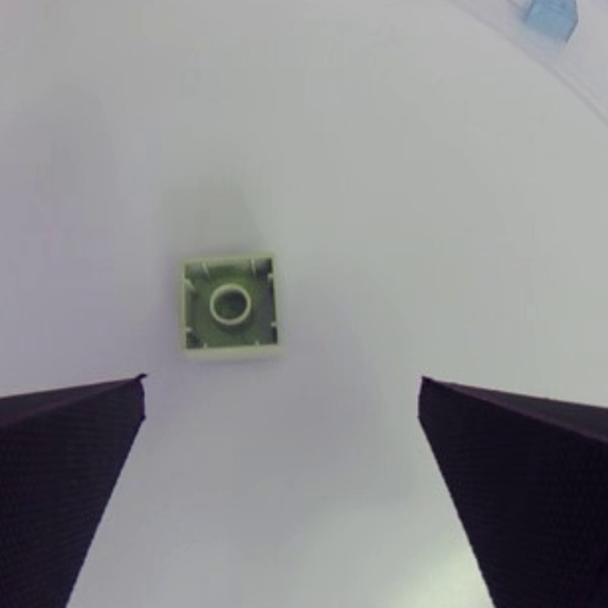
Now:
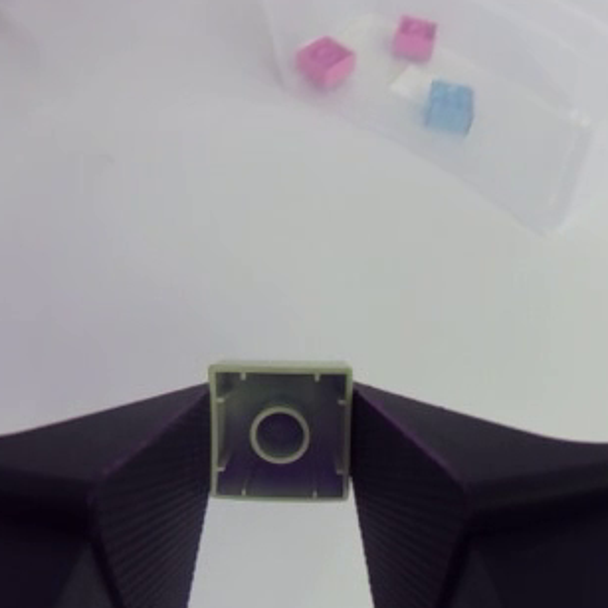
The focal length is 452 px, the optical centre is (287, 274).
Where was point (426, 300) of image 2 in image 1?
[527, 185]
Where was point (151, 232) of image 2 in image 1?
[200, 56]
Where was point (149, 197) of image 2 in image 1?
[204, 23]
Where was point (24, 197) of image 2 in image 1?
[54, 19]
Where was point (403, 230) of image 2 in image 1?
[502, 108]
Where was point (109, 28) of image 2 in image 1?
out of view
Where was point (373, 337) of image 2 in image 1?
[465, 211]
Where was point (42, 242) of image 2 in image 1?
[63, 59]
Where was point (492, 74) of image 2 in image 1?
[589, 4]
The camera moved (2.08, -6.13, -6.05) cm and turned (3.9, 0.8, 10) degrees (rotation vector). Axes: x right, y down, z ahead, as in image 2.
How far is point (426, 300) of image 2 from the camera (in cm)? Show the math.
Same point in image 1: (527, 185)
Lens distortion: too large to triangulate
Depth by eye ≈ 24.9 cm
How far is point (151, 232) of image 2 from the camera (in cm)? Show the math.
Same point in image 1: (200, 56)
Lens distortion: too large to triangulate
Depth by eye ≈ 27.5 cm
